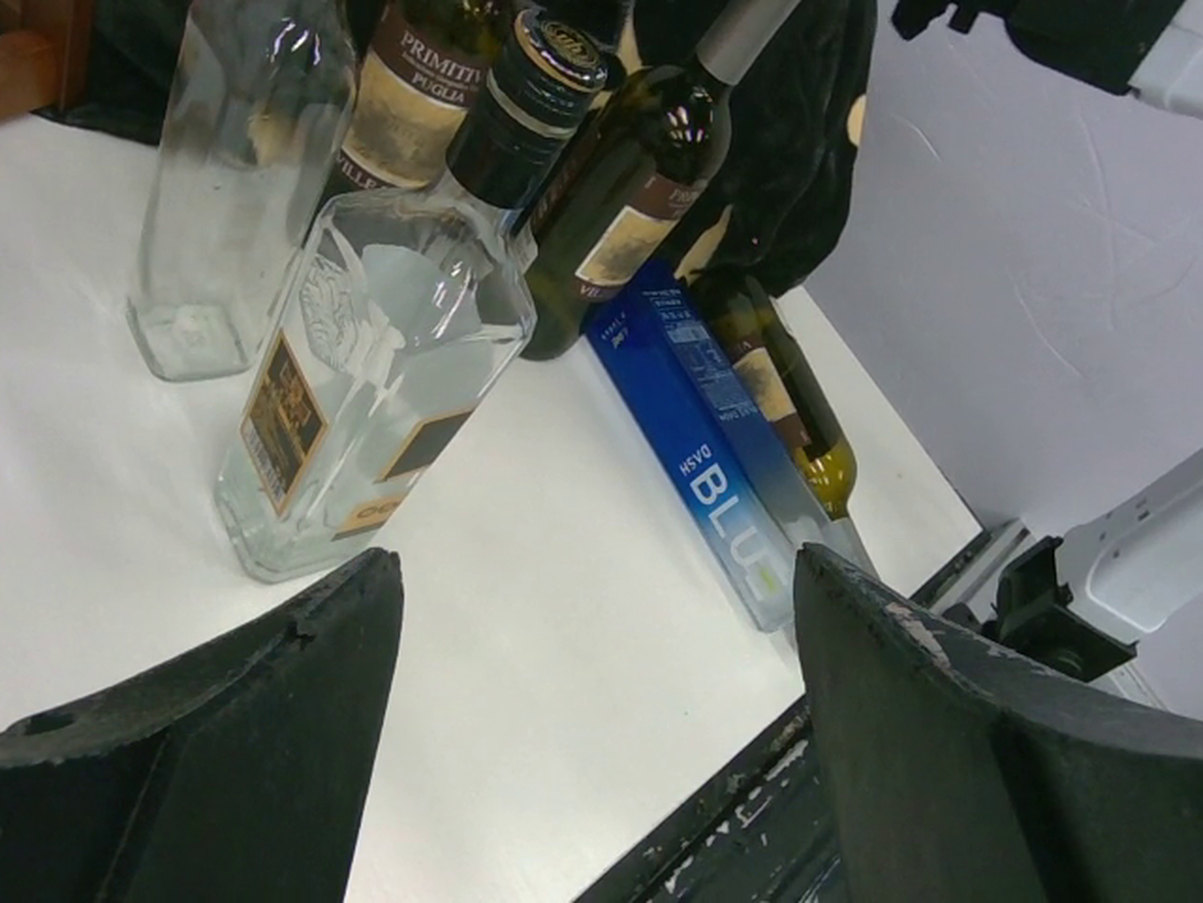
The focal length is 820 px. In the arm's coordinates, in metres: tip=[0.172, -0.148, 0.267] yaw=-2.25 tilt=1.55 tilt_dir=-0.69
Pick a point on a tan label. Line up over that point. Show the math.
Tan label: at (660, 202)
Going straight down, the gripper lands at: (265, 846)
Error right in the picture ≈ 0.107 m
Error up in the picture ≈ 0.323 m
Picture right, in the arm's axes = (cos(yaw), sin(yaw)) = (cos(-2.25), sin(-2.25)) = (-0.628, -0.778)
Picture up, in the arm's axes = (-sin(yaw), cos(yaw)) = (0.778, -0.628)
Move = error right × picture right + error up × picture up = 0.107 × (-0.628, -0.778) + 0.323 × (0.778, -0.628) = (0.184, -0.286) m
Goal = tip + move = (0.172, -0.148) + (0.184, -0.286) = (0.356, -0.434) m
Distance to move = √(0.184² + (-0.286)²) = 0.340 m
Lined up to begin with (within 0.02 m)? 0.340 ≥ 0.02, so no
